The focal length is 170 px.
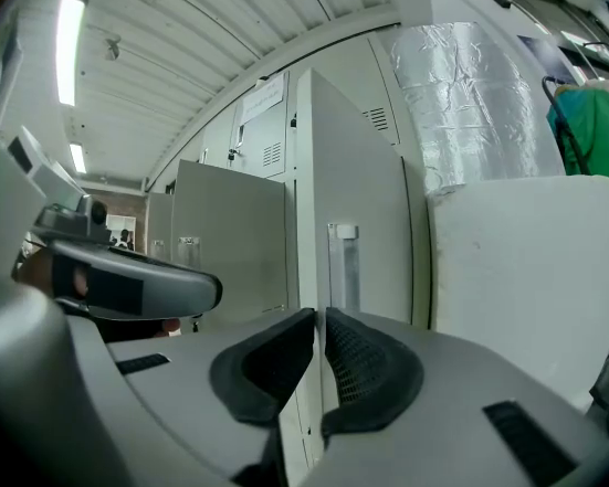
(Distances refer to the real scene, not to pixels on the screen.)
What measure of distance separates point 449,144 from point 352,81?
293 mm

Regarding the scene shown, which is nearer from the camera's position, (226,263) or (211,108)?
(226,263)

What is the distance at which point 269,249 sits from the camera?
1.308 ft

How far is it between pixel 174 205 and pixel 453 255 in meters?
0.479

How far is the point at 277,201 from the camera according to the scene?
41.5 cm

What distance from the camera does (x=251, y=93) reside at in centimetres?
52.4

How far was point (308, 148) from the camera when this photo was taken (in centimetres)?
11.3

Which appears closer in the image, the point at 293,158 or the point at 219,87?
the point at 293,158

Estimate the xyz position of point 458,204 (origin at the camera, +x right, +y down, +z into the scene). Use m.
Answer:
(0.235, -0.054, 0.190)

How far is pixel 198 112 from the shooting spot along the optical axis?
1.623m

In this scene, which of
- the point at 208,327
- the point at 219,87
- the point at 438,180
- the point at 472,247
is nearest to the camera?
the point at 472,247

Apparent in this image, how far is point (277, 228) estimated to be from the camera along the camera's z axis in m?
0.417

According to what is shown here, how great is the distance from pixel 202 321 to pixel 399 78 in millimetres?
682

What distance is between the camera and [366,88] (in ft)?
0.940

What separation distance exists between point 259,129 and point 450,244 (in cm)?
61.8

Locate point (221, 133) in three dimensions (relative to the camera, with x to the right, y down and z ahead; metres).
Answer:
(-0.390, -0.488, 0.629)

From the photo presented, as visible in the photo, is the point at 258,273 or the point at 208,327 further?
the point at 258,273

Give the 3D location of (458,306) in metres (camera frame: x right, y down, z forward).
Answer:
(0.245, 0.111, 0.203)

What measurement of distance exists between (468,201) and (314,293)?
0.267 metres

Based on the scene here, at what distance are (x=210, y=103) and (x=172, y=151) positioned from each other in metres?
1.216

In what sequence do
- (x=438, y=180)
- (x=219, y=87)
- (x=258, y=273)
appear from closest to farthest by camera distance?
(x=438, y=180)
(x=258, y=273)
(x=219, y=87)

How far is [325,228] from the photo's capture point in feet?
0.384

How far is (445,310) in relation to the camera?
22.0 cm
